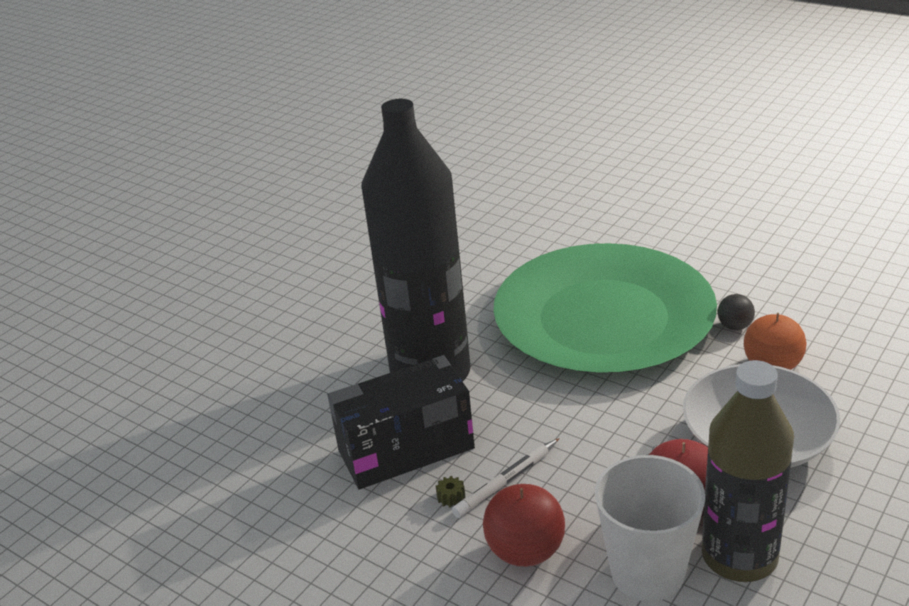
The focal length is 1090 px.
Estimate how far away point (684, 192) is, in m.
1.44
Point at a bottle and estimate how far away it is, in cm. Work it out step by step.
Position in the image: (415, 245)
Edges: (370, 246), (457, 237)
Apparent size = sqrt((457 - 370)**2 + (246 - 237)**2) = 87 px
Physical size ~ 8.6 cm
Depth = focal length * physical size / apparent size = 1090 * 8.6 / 87 = 107.7 cm
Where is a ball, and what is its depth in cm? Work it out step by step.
Position in the image: (736, 311)
Edges: (717, 312), (754, 312)
Apparent size = 754 - 717 = 37 px
Physical size ~ 3.8 cm
Depth = focal length * physical size / apparent size = 1090 * 3.8 / 37 = 111.9 cm
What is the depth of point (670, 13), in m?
1.96
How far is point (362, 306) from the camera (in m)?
1.29
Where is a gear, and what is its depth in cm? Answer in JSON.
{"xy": [450, 491], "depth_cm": 101.1}
